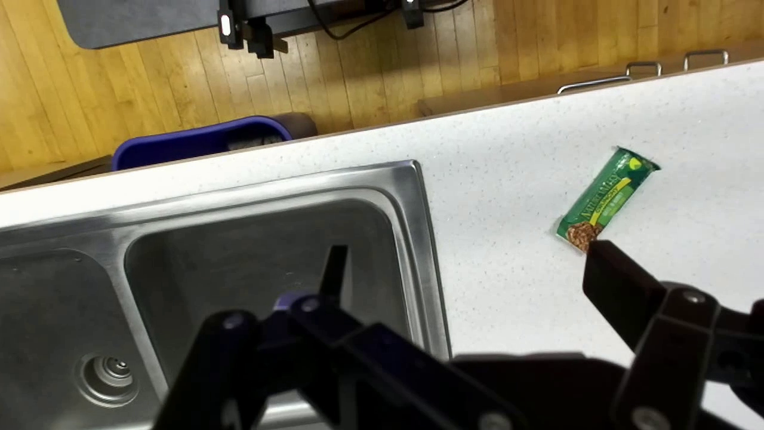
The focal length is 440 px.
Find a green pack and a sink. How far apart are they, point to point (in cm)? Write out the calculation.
Green pack: at (607, 200), depth ≈ 51.4 cm
Sink: at (420, 256), depth ≈ 55.7 cm
Offset in the image plane ≈ 22.8 cm
Depth offset = 55.7 − 51.4 = 4.3 cm
Straight-line distance = √(offset in the image plane² + depth offset²) = √(22.8² + 4.3²) = 23.2 cm
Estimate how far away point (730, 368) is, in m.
0.111
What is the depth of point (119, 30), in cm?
50.6
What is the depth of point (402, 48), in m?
1.309
